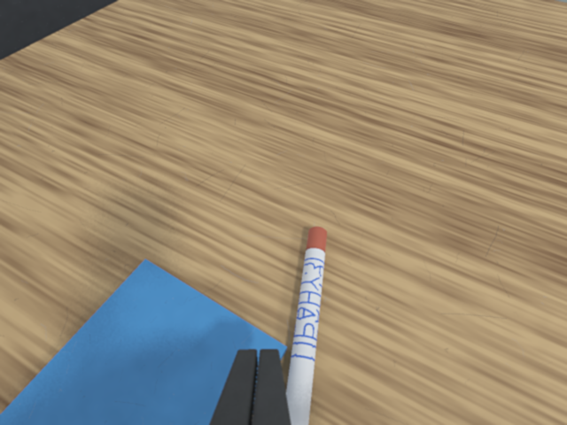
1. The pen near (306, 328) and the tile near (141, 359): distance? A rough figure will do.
7 centimeters or so.
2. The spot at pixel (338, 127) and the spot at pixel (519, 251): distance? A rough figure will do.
14 centimeters or so.
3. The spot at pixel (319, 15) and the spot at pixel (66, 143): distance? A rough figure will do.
28 centimeters or so.
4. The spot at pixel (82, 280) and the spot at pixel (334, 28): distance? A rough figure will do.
32 centimeters or so.
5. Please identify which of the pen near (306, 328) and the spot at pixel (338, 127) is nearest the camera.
The pen near (306, 328) is nearer the lens.
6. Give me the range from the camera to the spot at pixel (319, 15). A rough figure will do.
Estimated at 34 centimeters.
